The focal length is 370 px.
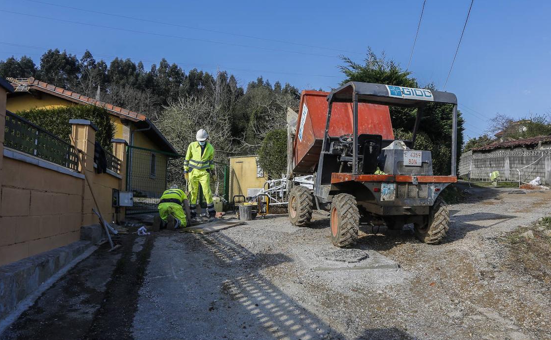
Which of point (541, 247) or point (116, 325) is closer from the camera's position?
point (116, 325)

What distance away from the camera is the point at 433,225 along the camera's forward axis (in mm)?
5781

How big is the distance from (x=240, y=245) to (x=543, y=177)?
18.2m

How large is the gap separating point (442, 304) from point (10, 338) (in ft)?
12.9

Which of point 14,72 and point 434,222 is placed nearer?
point 434,222

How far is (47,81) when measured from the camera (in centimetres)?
3366

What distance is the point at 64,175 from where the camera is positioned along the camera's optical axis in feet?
17.0

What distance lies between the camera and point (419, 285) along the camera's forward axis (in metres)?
4.39

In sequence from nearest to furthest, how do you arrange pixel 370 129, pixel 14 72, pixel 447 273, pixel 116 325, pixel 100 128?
pixel 116 325 < pixel 447 273 < pixel 370 129 < pixel 100 128 < pixel 14 72

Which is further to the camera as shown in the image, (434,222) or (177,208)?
(177,208)

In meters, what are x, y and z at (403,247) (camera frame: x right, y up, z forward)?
(2.04, -1.23, 5.98)

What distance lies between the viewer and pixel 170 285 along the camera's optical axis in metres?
4.34

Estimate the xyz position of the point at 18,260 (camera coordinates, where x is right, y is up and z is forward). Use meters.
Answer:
(-2.63, -0.93, 3.74)

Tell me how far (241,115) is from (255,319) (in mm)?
28789

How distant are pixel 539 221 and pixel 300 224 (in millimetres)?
4282

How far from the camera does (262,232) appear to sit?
7489 millimetres

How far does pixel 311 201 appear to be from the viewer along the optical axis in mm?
7918

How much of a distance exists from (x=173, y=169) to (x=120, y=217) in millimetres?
11595

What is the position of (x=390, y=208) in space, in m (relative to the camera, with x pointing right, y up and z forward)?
(1.74, -0.59, 5.70)

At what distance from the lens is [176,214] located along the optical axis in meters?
8.02

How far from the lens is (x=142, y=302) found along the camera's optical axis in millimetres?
3811

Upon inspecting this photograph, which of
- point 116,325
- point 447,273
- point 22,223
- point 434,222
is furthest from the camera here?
point 434,222

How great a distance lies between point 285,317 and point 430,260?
2.68 m
